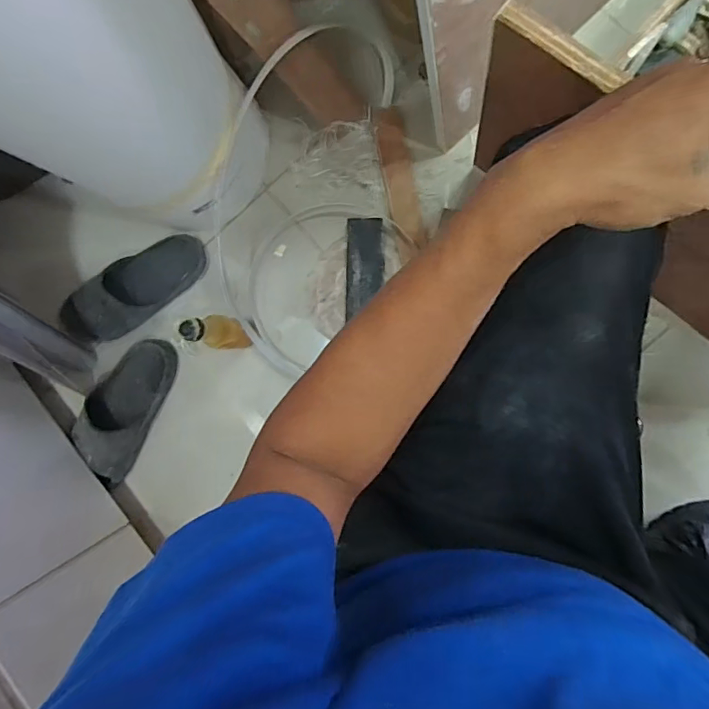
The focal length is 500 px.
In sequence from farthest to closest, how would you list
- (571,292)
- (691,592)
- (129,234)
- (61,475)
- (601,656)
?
1. (129,234)
2. (61,475)
3. (691,592)
4. (571,292)
5. (601,656)

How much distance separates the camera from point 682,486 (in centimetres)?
78.3

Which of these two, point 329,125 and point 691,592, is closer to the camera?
point 691,592

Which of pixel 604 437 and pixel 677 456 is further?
pixel 677 456

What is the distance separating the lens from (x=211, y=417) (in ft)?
2.877

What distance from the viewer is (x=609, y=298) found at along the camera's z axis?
36.8 centimetres

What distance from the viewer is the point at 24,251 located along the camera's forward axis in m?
0.939

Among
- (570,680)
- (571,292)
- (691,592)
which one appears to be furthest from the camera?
(691,592)

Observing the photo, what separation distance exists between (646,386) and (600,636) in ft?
1.786

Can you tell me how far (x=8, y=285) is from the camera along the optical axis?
92.5cm

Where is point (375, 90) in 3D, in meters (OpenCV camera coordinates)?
(0.035, -0.445, 0.802)

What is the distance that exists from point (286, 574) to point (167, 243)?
0.699 metres

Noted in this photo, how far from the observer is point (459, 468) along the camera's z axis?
1.369ft

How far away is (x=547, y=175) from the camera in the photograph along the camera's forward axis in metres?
0.245

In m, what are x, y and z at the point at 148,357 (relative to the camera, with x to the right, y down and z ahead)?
(-0.342, 0.000, 0.827)

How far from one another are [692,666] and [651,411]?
49.9 cm

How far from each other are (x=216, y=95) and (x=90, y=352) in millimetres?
507

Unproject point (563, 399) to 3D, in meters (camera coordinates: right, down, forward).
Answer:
(0.153, 0.031, 0.382)

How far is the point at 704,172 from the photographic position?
0.234m

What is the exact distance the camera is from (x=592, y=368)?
1.238 feet

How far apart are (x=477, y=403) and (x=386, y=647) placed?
0.603ft

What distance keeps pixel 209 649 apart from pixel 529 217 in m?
0.239

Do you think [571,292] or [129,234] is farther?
[129,234]
